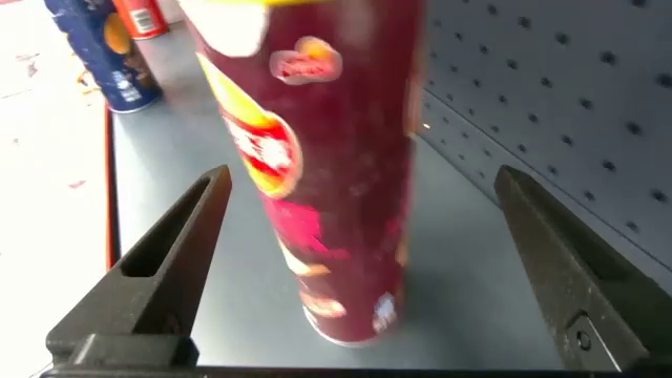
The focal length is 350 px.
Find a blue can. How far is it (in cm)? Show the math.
Location: (87, 19)
Edge pixels: (83, 61), (127, 34)
Size in pixels = √((127 − 83)² + (61 − 34)²) = 52 px
Real size ≈ 5.6 cm
Distance from the camera = focal length × real size ÷ size in pixels = 350 × 5.6 ÷ 52 = 37.7 cm
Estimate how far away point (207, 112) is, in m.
0.423
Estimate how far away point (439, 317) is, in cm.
23.3
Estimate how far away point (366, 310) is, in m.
0.183
